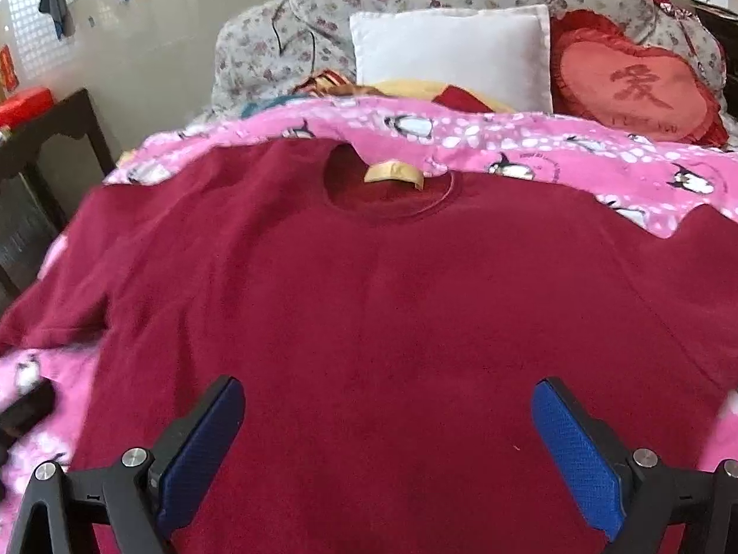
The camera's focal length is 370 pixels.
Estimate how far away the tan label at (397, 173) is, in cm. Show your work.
True span ≈ 4.7 cm
Opposite edges: (367, 169), (424, 177)
Span in the image = √((424 - 367)² + (177 - 169)²) = 58 px
Distance = focal length × true span / span in the image = 370 × 4.7 / 58 = 30.0 cm
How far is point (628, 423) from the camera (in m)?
0.121
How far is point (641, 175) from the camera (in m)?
0.266
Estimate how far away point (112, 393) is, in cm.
17.9
